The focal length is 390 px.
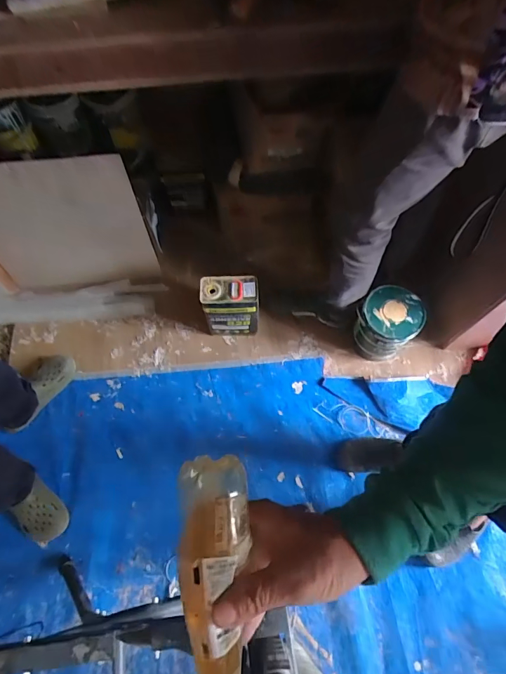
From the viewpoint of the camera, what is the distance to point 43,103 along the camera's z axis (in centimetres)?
121.9

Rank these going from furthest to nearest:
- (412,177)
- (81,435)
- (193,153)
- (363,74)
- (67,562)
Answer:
(193,153)
(81,435)
(67,562)
(363,74)
(412,177)

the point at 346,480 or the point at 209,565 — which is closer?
the point at 209,565

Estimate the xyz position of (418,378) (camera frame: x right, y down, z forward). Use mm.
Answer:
(551, 139, 1310)

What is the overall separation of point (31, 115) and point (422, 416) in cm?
157.6

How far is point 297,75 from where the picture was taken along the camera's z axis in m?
0.844

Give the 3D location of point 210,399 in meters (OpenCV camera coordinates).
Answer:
(-0.140, 0.208, 1.315)

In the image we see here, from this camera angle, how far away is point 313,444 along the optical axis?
125.6 centimetres

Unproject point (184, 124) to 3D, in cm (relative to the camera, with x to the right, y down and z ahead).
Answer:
(-23.8, -73.4, 136.4)

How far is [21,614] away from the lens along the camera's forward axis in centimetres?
107.4

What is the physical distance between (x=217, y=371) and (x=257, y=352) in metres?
0.157

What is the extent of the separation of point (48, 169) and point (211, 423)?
882 millimetres

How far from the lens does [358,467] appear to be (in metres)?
1.211

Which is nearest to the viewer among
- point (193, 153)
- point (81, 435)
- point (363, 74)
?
point (363, 74)

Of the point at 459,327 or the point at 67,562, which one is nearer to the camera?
the point at 67,562

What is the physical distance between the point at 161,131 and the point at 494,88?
113.5 centimetres

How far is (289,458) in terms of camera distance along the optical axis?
4.072 ft

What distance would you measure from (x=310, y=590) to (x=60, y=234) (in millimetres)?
1337

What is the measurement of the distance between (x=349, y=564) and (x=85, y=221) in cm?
128.6

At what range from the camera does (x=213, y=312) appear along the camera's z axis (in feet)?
4.021

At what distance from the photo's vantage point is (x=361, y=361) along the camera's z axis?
4.511 feet

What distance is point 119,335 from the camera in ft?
4.692
